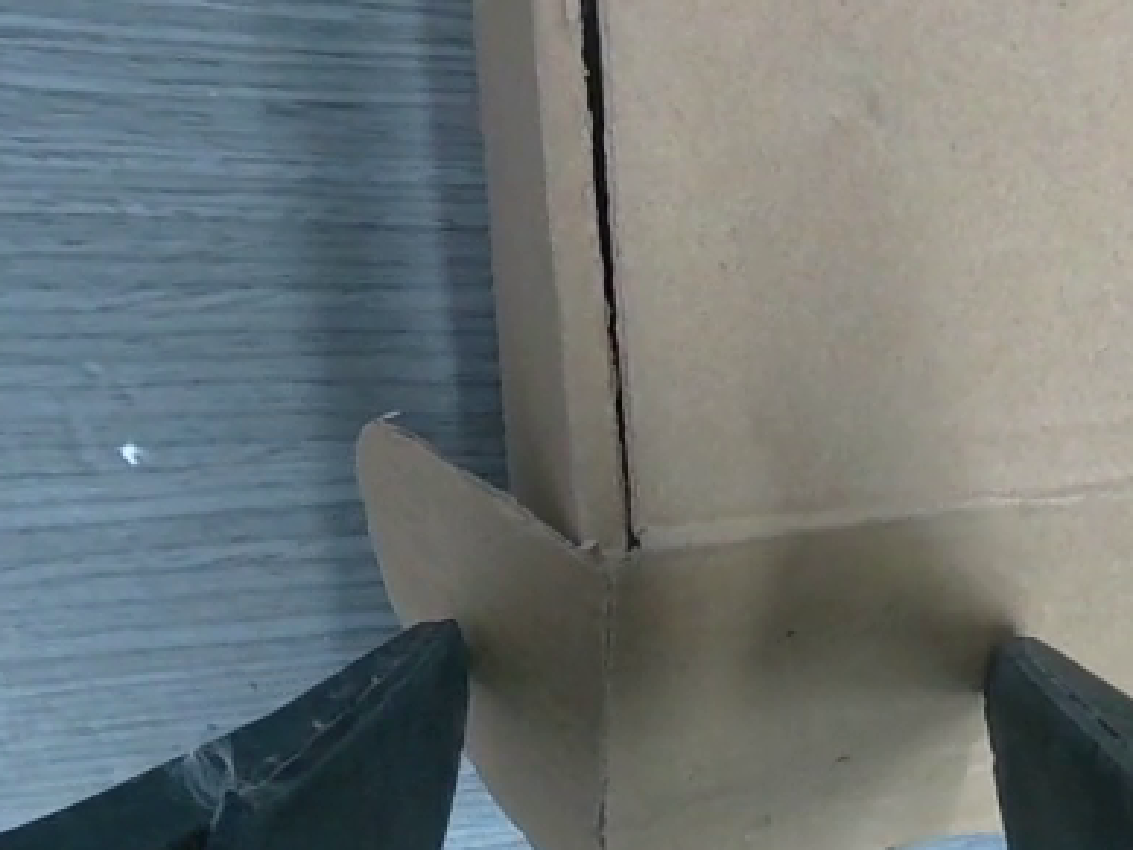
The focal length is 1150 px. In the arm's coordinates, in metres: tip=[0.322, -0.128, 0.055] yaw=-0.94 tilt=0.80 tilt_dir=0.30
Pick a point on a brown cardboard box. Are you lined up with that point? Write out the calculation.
Brown cardboard box: at (1105, 232)
Going straight down, the gripper lands at: (717, 643)
Gap right in the image ≈ 0.046 m
Gap up in the image ≈ 0.054 m
Image right, in the arm's axes = (cos(yaw), sin(yaw)) = (cos(-0.94), sin(-0.94)) = (0.590, -0.808)
Image up, in the arm's axes = (-sin(yaw), cos(yaw)) = (0.808, 0.590)
Move = gap right * image right + gap up * image up = 0.046 * (0.590, -0.808) + 0.054 * (0.808, 0.590) = (0.071, -0.005) m
Goal = tip + move = (0.322, -0.128) + (0.071, -0.005) = (0.393, -0.133) m
Distance to move = sqrt(0.071^2 + (-0.005)^2) = 0.071 m
Lined up (within 0.02 m)? 0.071 >= 0.02, so no
